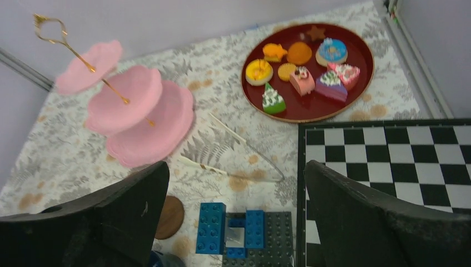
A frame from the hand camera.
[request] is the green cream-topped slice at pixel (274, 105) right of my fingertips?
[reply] yep
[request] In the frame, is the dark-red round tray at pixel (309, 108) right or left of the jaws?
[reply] right
